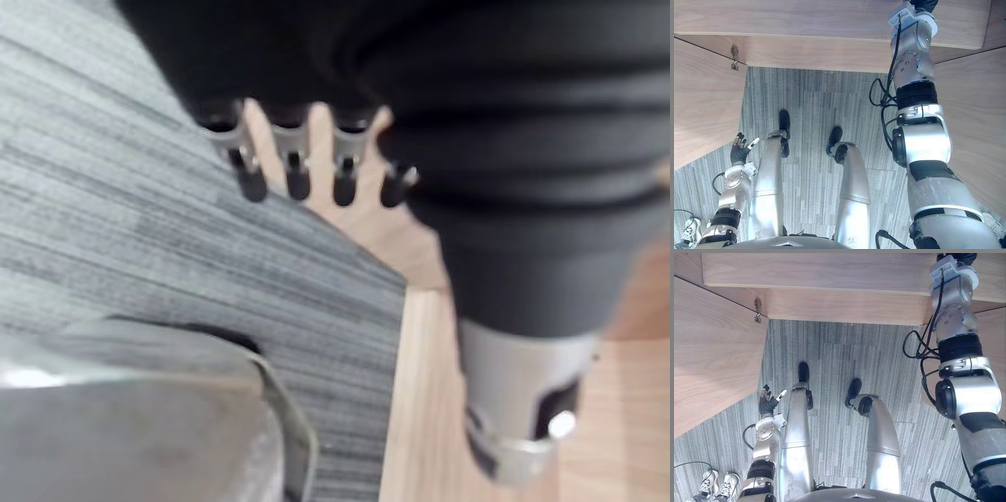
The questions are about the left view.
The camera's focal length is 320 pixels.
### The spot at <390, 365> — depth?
The depth of the spot at <390, 365> is 53.4cm.

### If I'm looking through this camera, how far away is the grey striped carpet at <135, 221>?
In this image, the depth of the grey striped carpet at <135, 221> is roughly 39.8cm.

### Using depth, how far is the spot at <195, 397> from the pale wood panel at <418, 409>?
The real-world distance between the spot at <195, 397> and the pale wood panel at <418, 409> is approximately 37.6cm.

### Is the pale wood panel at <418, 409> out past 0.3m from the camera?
yes

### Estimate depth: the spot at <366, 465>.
Measured from the camera, the spot at <366, 465> is 47.3cm away.

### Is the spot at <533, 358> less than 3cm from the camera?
no

